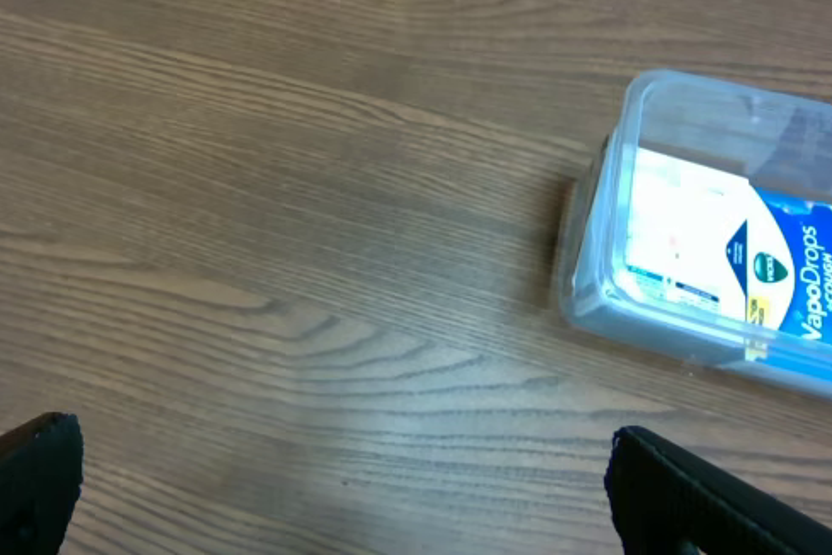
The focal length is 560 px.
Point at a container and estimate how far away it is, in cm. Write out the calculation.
Location: (720, 268)
Edge pixels: (711, 364), (778, 95)
Size in pixels = √((778 - 711)² + (364 - 95)²) = 277 px
True size ≈ 14.9 cm
Depth = focal length × true size / size in pixels = 560 × 14.9 / 277 = 30.1 cm
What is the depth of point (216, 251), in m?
0.36
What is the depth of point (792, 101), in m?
0.28
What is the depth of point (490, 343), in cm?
33.9
